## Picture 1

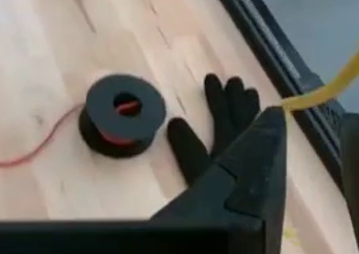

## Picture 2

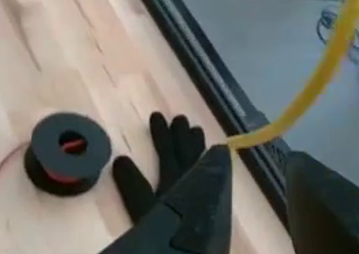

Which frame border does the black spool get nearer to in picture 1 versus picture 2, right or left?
right
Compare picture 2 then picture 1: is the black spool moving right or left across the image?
right
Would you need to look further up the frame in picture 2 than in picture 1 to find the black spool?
no
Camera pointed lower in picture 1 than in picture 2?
yes
